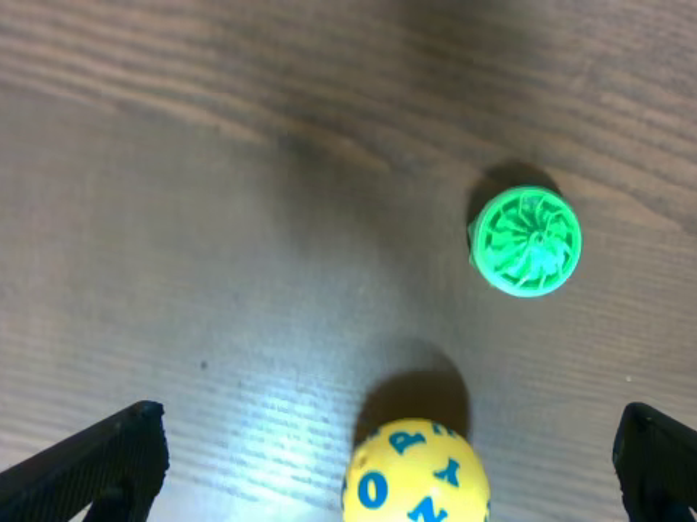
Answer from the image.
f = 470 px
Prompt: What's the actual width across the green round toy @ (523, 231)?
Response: about 0.052 m

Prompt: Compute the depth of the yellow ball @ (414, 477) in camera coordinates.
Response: about 0.188 m

